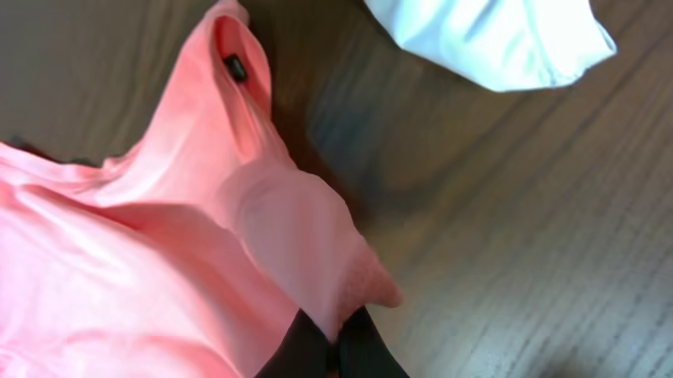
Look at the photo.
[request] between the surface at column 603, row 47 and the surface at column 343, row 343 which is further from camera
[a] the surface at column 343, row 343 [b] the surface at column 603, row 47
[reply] b
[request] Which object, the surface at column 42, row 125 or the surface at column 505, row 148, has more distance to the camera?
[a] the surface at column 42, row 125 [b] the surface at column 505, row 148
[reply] a
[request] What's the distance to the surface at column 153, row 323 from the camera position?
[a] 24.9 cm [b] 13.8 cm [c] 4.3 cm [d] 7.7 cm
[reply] a
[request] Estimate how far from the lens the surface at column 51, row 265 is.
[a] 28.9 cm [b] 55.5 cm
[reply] a
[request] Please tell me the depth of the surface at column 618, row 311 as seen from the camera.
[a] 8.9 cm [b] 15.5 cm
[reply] b
